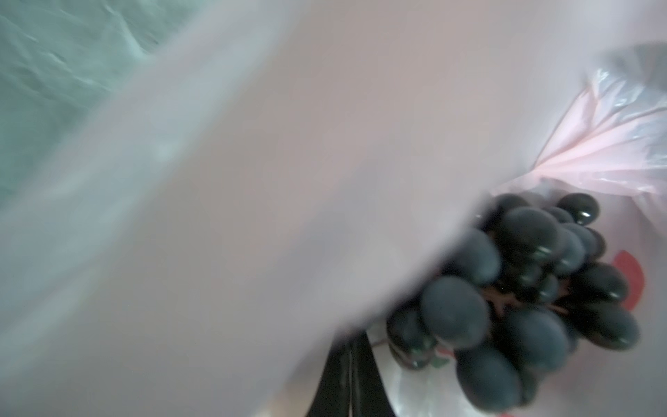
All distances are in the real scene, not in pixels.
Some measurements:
**Question:** Pixel (615, 107) and pixel (95, 85): distance? No need to be exact.
**Answer:** 27 centimeters

**Question:** How far away from the viewer does pixel (607, 269) sit? No need to be exact.
**Answer:** 9 centimeters

**Question:** I need the actual distance from pixel (607, 269) to pixel (590, 129), not the on-screen one. No need to be exact.
**Answer:** 8 centimeters

**Question:** Pixel (615, 107): less than 20 centimeters from camera? Return a boolean.
**Answer:** true

**Question:** Could you estimate how far pixel (606, 185) is from the camera? No need to be exact.
**Answer:** 13 centimeters

**Question:** Find the depth of pixel (143, 39). No need to be exact.
**Answer:** 12 centimeters

